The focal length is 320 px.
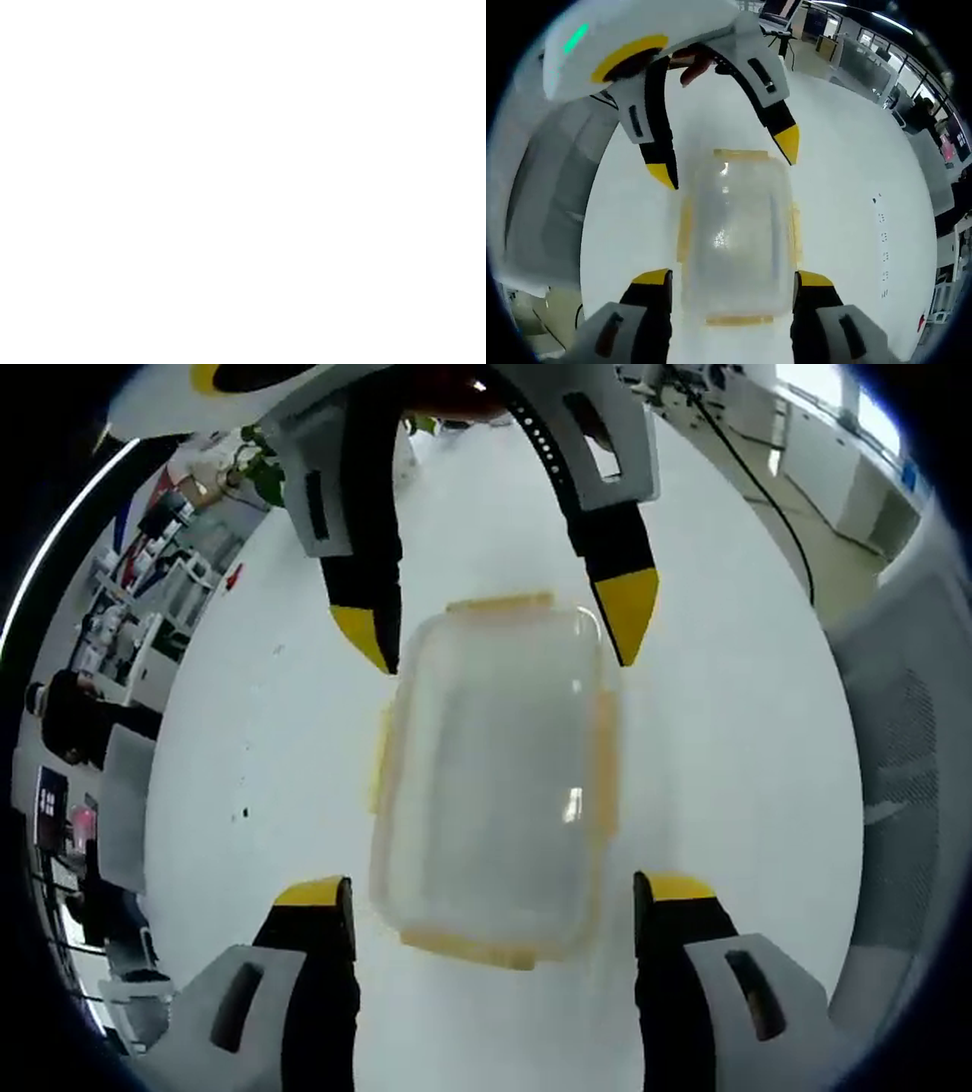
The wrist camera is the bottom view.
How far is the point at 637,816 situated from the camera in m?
0.18

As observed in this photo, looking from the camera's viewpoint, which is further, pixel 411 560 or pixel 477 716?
pixel 411 560

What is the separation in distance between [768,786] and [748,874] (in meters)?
0.06

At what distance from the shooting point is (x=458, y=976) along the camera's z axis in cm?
17.3

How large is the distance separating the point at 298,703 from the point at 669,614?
35.5 centimetres

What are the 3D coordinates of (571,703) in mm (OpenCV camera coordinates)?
(51, -18, 214)

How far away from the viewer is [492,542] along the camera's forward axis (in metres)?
0.29

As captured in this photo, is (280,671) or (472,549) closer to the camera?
(472,549)

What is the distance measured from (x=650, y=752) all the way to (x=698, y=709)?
48 mm

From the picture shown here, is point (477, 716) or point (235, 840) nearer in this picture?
point (477, 716)

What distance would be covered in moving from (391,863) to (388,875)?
0.01 metres

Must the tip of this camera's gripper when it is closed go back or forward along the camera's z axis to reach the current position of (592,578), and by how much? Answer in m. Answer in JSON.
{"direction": "back", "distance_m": 0.033}

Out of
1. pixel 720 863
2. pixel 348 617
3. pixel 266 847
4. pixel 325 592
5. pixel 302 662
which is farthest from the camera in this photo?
pixel 325 592

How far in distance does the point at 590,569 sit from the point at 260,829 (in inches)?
14.03

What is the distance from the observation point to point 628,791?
0.19 meters

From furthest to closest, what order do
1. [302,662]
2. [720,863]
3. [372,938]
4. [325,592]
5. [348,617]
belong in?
[325,592]
[302,662]
[372,938]
[720,863]
[348,617]

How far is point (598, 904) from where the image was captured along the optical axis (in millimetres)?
169

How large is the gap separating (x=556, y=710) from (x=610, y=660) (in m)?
0.06

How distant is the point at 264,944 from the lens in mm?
48

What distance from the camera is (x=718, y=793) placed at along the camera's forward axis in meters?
0.17

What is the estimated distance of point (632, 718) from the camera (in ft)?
0.65

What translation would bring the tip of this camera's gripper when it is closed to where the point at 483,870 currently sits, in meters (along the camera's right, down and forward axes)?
(-0.004, 0.040, 0.070)

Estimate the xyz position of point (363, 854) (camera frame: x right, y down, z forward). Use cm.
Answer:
(-10.0, 9.6, 21.9)

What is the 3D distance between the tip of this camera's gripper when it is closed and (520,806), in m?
0.08

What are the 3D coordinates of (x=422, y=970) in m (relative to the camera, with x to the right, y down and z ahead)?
(-0.052, 0.174, 0.179)

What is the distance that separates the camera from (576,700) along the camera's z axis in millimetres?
214

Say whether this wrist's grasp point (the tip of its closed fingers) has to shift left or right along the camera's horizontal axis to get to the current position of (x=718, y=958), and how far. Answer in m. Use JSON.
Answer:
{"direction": "right", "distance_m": 0.054}
